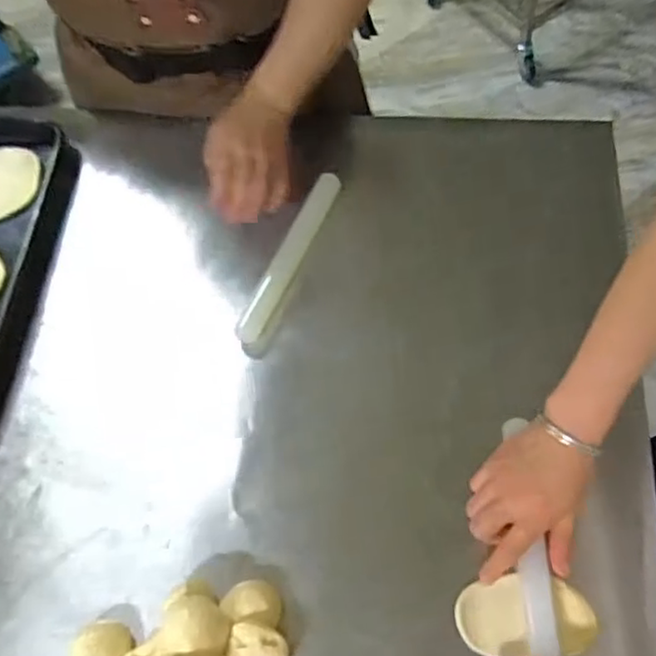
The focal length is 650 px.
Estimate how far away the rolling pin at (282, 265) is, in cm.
73.3
